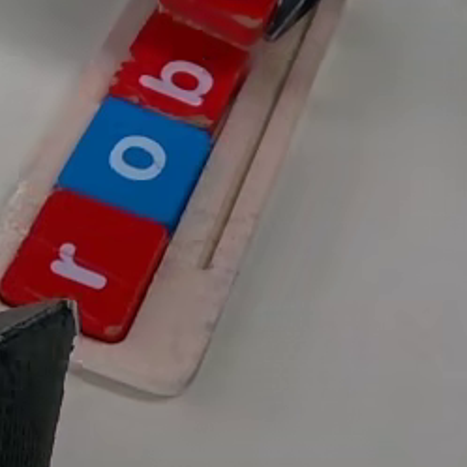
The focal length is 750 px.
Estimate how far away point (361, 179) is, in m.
0.209
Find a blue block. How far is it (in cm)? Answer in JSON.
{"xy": [135, 162], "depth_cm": 19.1}
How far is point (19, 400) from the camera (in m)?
0.080
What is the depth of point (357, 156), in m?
0.212
